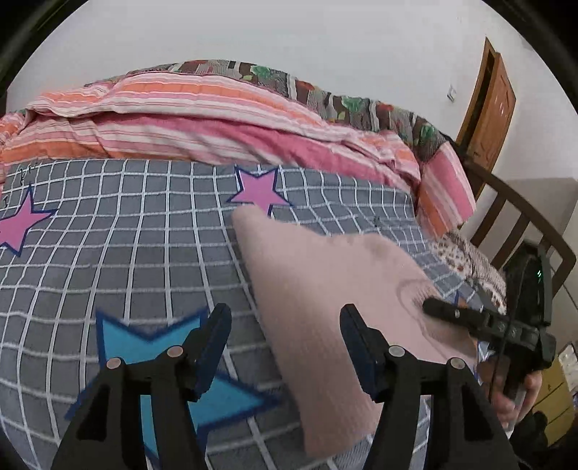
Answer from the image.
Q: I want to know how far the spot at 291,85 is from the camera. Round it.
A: 46 centimeters.
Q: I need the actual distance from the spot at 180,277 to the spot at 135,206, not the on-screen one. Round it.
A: 17 centimeters.
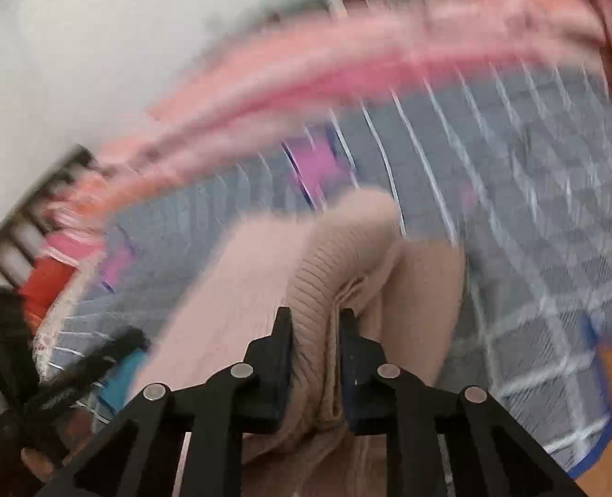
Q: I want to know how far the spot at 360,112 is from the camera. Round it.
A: 33 centimeters.
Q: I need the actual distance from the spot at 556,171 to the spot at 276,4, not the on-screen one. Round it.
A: 55 centimeters.
